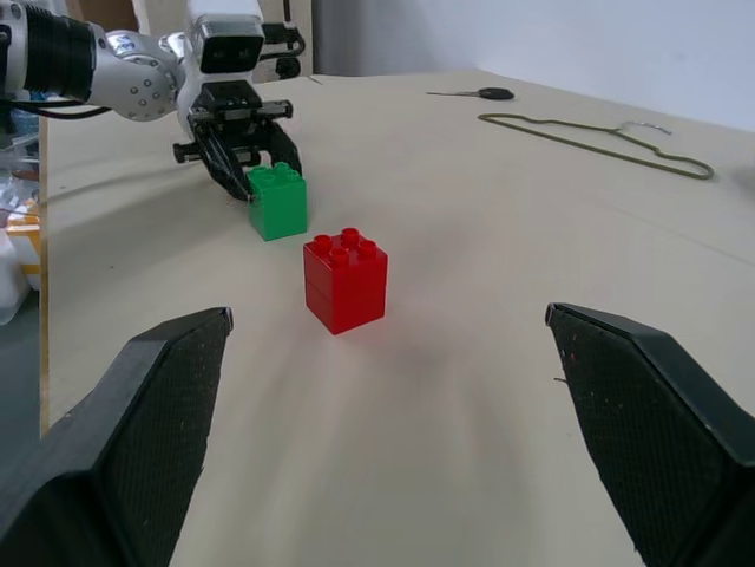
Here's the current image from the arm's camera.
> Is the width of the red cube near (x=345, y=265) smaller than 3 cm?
no
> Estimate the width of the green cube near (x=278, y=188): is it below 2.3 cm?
no
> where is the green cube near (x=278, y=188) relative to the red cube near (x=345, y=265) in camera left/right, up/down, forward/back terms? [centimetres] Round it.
left: 5 cm, then up: 5 cm, then forward: 8 cm
